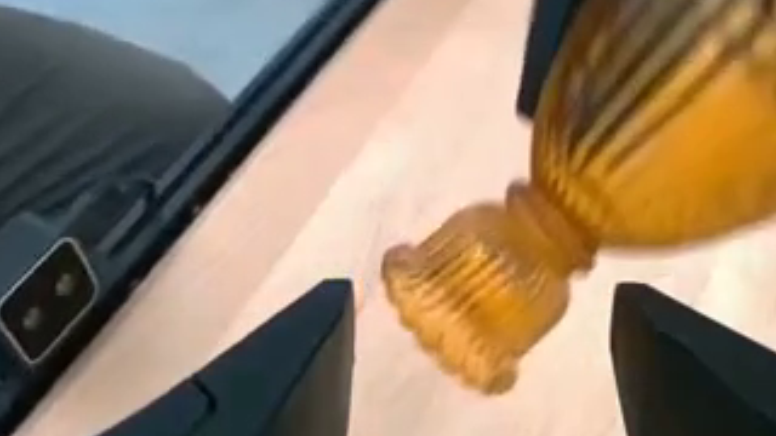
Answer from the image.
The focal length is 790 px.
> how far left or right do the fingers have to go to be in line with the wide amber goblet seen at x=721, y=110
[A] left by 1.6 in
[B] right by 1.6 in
[B] right by 1.6 in
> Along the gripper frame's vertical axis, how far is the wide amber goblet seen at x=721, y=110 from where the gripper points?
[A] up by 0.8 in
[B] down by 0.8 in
[A] up by 0.8 in
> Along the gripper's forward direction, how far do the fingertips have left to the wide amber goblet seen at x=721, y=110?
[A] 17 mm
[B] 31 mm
[B] 31 mm
